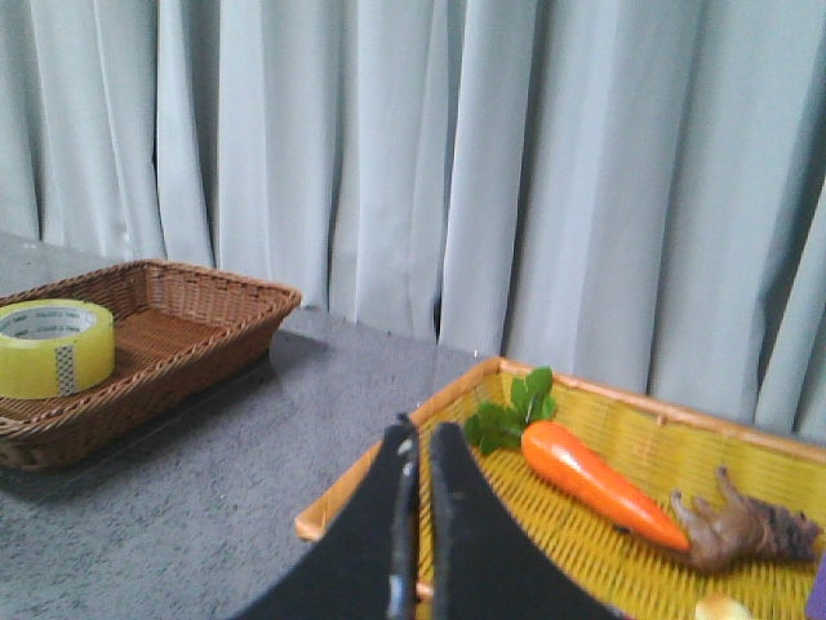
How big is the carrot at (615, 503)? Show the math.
Physical size ≈ 13.2 cm
Edge pixels: (525, 430), (668, 547)
Size in pixels = √((668 − 525)² + (547 − 430)²) = 185 px
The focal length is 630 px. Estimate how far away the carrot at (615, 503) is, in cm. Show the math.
Distance from the camera = focal length × physical size ÷ size in pixels = 630 × 13.2 ÷ 185 = 45.0 cm
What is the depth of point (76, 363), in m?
0.56
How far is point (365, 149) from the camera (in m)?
0.72
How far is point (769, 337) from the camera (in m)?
0.65
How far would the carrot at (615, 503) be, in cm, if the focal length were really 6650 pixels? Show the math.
Distance from the camera = focal length × physical size ÷ size in pixels = 6650 × 13.2 ÷ 185 = 474.5 cm
